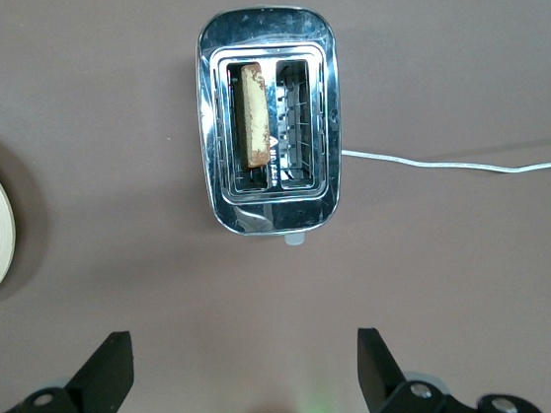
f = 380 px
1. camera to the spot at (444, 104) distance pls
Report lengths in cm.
approximately 60.4cm
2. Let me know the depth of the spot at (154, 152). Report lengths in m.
approximately 0.588m
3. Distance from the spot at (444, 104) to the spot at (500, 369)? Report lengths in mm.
approximately 504mm
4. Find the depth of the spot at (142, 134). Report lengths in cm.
approximately 58.1cm
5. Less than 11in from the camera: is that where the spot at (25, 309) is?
no
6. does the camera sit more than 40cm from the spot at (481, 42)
yes
